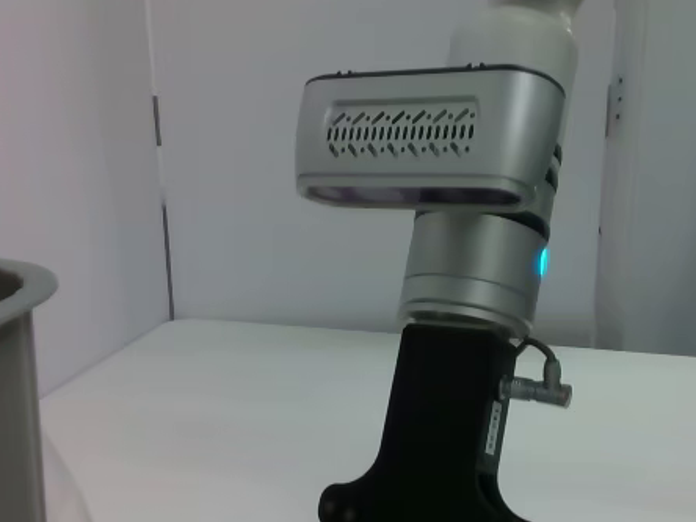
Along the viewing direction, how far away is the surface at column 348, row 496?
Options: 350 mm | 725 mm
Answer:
350 mm
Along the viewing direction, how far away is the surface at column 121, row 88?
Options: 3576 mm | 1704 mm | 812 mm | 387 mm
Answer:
812 mm
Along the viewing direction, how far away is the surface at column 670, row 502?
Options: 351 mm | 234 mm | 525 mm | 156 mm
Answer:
525 mm
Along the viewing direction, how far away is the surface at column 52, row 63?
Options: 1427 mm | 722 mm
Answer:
722 mm
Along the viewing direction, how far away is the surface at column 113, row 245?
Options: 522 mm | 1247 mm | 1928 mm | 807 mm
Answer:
807 mm
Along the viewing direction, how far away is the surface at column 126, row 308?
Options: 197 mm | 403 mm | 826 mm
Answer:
826 mm
